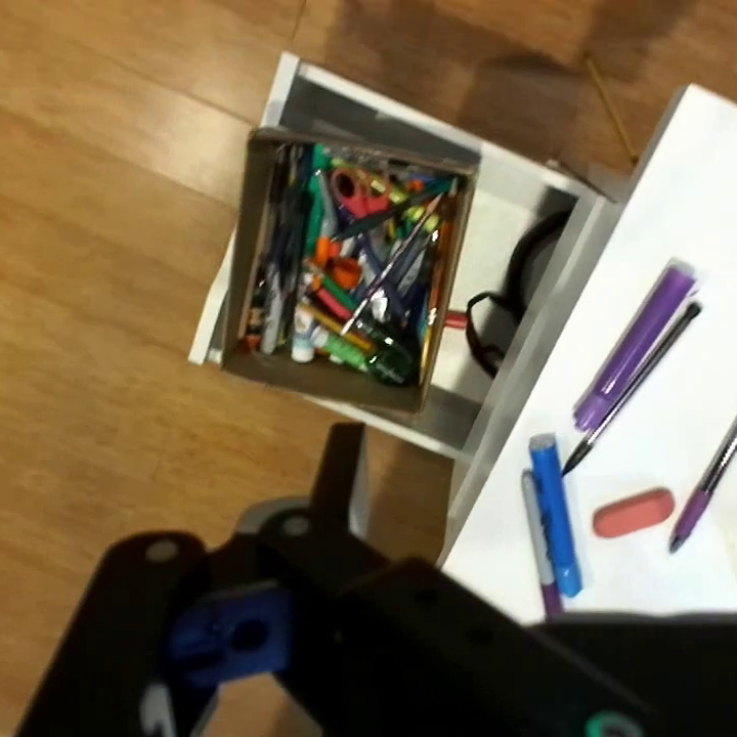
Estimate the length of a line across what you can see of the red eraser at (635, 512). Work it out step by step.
Actual span ~ 5.9 cm
Opposite edges: (593, 528), (674, 499)
Span in the image = sqrt((674 - 593)**2 + (528 - 499)**2) = 86 px
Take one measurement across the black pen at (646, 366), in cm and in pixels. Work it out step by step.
Actual span ~ 14.6 cm
Opposite edges: (562, 474), (697, 303)
Span in the image = sqrt((697 - 562)**2 + (474 - 303)**2) = 218 px
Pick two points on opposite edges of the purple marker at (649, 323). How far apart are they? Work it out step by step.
Actual span ~ 12.6 cm
Opposite edges: (581, 430), (687, 265)
Span in the image = sqrt((687 - 581)**2 + (430 - 265)**2) = 196 px
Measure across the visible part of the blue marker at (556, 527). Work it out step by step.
Actual span ~ 12.2 cm
Opposite edges: (540, 434), (569, 596)
Span in the image = sqrt((569 - 540)**2 + (596 - 434)**2) = 165 px
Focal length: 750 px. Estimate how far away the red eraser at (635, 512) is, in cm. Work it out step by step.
Distance from the camera = focal length * actual span / span in the image = 750 * 5.9 / 86 = 51.5 cm
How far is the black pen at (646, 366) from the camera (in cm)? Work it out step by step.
Distance from the camera = focal length * actual span / span in the image = 750 * 14.6 / 218 = 50.2 cm
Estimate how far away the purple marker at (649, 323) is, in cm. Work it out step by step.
Distance from the camera = focal length * actual span / span in the image = 750 * 12.6 / 196 = 48.2 cm
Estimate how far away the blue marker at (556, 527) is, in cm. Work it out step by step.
Distance from the camera = focal length * actual span / span in the image = 750 * 12.2 / 165 = 55.5 cm
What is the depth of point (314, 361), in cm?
77.0
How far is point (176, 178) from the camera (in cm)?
121.3
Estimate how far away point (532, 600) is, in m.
0.560
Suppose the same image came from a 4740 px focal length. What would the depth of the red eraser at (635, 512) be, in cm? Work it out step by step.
Distance from the camera = focal length * actual span / span in the image = 4740 * 5.9 / 86 = 325.2 cm
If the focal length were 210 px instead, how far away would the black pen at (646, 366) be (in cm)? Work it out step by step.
Distance from the camera = focal length * actual span / span in the image = 210 * 14.6 / 218 = 14.1 cm
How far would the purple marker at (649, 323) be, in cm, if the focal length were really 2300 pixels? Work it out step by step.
Distance from the camera = focal length * actual span / span in the image = 2300 * 12.6 / 196 = 147.9 cm
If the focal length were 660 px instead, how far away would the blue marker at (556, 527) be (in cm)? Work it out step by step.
Distance from the camera = focal length * actual span / span in the image = 660 * 12.2 / 165 = 48.8 cm
